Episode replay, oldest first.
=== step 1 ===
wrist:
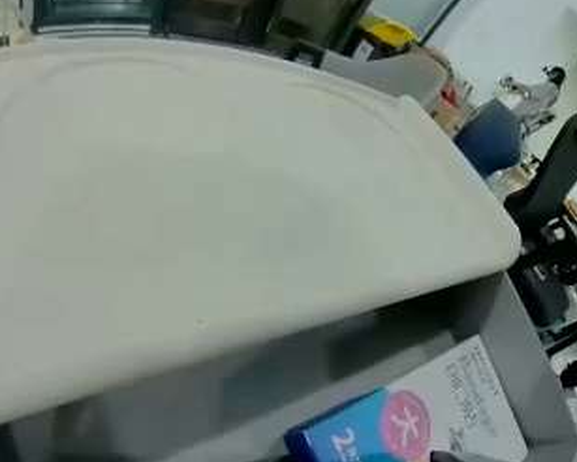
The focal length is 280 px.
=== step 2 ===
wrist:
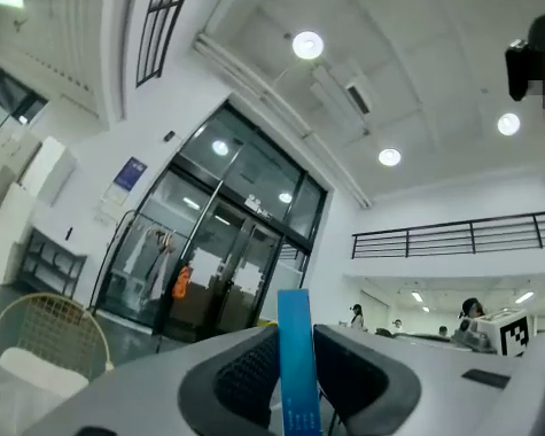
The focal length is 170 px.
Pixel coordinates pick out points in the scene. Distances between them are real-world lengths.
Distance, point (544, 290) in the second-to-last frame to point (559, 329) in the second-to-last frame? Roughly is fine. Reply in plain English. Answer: A straight line from point (544, 290) in the second-to-last frame to point (559, 329) in the second-to-last frame would be 106 cm long.
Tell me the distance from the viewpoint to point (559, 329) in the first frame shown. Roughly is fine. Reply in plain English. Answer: The camera depth at point (559, 329) in the first frame shown is 137 cm.
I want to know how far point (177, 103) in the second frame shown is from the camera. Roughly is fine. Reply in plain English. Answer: The photo places point (177, 103) in the second frame shown at a depth of 263 cm.
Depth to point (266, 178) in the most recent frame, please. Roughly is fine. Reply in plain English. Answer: The range from the camera to point (266, 178) in the most recent frame is 392 cm.
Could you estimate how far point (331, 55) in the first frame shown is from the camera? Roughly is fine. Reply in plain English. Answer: Point (331, 55) in the first frame shown sits 95 cm from the camera.
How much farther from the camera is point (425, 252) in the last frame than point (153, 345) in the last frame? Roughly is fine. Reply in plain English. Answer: The distance from the camera to point (425, 252) in the last frame exceeds that to point (153, 345) in the last frame by 123 cm.
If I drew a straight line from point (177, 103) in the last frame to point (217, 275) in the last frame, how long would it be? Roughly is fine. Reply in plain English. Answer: distance from point (177, 103) in the last frame to point (217, 275) in the last frame is roughly 304 cm
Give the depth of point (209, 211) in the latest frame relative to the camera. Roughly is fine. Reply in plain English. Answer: The depth of point (209, 211) in the latest frame is 298 cm.
